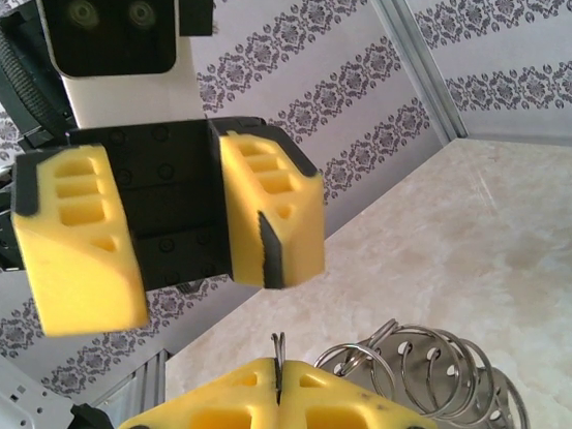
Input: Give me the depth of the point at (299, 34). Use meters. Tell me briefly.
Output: Depth: 0.731 m.
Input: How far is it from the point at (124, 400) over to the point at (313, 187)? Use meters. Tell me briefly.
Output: roughly 0.732 m
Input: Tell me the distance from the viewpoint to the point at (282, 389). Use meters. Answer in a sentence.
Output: It's about 0.075 m away.
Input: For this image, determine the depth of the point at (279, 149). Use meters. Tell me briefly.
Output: Depth: 0.145 m.
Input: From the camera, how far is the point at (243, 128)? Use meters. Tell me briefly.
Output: Roughly 0.157 m.
